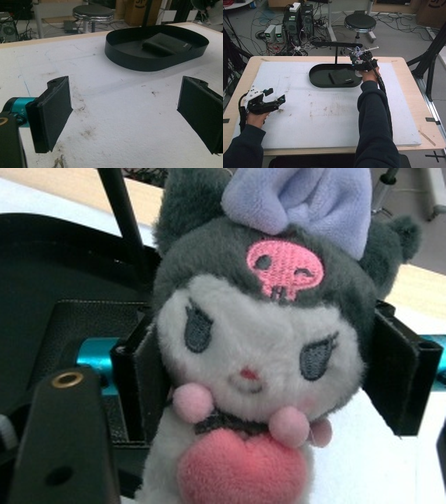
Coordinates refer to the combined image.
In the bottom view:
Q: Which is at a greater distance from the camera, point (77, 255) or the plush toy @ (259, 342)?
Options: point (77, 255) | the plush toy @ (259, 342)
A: point (77, 255)
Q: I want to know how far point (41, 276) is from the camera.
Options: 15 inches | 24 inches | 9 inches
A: 9 inches
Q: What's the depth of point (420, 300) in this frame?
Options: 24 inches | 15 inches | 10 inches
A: 10 inches
